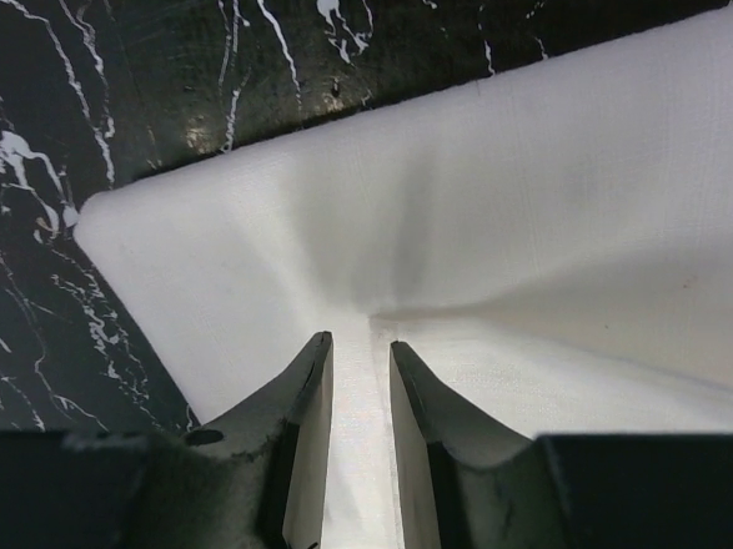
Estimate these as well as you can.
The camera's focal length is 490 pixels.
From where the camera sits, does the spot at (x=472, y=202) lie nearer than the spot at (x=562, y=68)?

no

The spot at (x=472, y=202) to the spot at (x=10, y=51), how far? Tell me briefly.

Around 15.9 centimetres.

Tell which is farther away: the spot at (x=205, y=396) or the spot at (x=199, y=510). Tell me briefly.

Probably the spot at (x=205, y=396).

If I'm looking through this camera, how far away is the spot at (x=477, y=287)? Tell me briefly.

Roughly 15.0 centimetres.

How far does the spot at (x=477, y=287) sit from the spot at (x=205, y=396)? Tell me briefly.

Around 11.8 centimetres.

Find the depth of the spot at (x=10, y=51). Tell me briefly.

16.2 centimetres from the camera.

